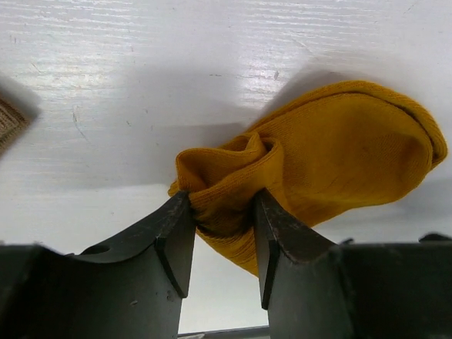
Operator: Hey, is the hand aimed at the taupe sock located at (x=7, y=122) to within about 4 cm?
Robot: No
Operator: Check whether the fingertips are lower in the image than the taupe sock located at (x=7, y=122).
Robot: Yes
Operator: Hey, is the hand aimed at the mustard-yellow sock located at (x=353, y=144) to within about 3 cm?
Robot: No
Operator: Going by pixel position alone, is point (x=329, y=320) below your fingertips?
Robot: Yes
